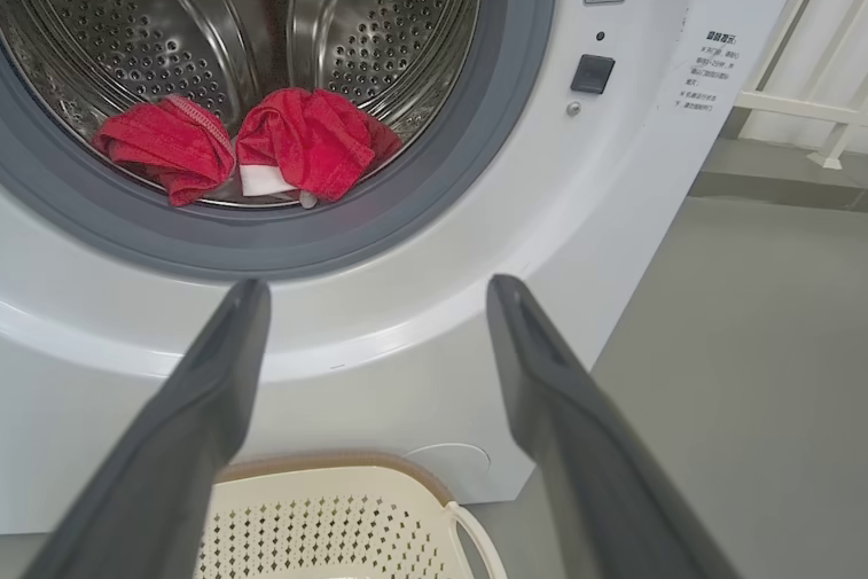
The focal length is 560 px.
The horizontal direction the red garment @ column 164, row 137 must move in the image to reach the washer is left.
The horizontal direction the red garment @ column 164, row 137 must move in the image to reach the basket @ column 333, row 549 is right.
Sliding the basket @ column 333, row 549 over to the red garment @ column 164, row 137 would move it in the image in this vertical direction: up.
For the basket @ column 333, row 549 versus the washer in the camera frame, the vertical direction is down.
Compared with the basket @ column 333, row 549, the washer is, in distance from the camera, closer.
